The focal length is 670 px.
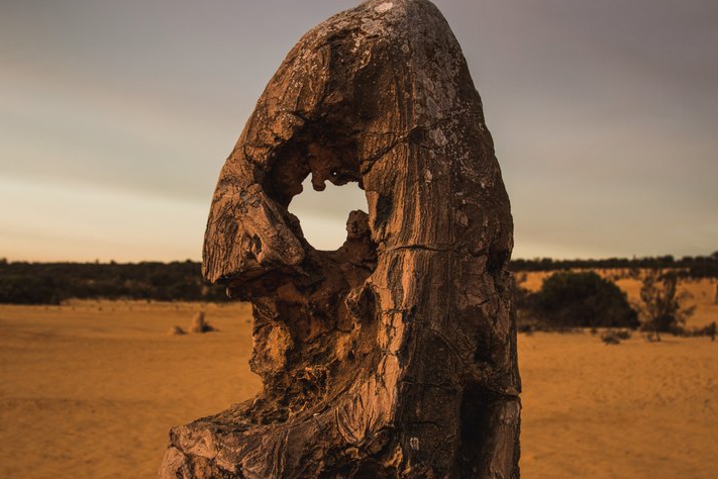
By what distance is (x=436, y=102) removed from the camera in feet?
10.6

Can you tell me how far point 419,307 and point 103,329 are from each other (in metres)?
21.1

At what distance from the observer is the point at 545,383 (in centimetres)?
1372

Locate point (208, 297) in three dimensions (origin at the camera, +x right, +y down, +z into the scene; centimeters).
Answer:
(-862, 332, 3854)

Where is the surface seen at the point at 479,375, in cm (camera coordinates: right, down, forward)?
(57, 64, 316)

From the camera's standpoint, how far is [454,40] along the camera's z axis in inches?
137

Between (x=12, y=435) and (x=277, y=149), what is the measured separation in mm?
8493

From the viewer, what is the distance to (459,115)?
10.9 feet

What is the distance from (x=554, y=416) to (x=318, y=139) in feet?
30.2

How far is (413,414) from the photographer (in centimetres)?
292

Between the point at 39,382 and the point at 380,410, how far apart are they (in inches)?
489

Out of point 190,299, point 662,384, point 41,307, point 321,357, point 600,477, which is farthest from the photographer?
point 190,299

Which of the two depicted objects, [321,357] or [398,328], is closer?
[398,328]

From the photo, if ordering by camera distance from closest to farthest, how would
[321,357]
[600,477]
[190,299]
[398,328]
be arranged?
[398,328] → [321,357] → [600,477] → [190,299]

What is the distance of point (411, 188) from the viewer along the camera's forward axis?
10.2 ft

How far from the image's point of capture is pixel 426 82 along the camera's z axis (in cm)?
322

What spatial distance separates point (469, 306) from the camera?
10.2 feet

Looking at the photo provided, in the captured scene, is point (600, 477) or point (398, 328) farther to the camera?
point (600, 477)

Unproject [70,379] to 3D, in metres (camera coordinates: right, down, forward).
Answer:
(-5.90, 2.86, 13.79)

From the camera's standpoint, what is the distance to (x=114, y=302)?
3419 cm

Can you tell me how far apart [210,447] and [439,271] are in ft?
4.39

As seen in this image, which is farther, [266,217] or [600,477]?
[600,477]

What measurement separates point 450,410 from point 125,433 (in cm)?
850
